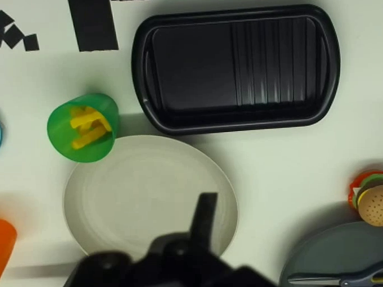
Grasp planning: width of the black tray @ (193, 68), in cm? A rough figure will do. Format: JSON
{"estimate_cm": 15}
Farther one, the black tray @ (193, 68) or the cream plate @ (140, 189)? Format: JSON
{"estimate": "cream plate"}
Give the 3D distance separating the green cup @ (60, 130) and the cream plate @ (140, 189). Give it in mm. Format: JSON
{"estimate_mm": 153}
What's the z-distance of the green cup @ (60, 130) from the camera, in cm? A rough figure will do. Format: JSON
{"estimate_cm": 50}
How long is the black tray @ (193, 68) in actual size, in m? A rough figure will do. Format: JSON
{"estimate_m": 0.26}
